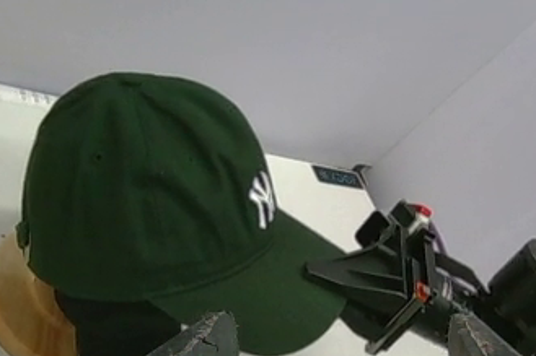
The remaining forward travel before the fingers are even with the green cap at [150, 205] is 20 cm.
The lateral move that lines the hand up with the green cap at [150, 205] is 13 cm left.
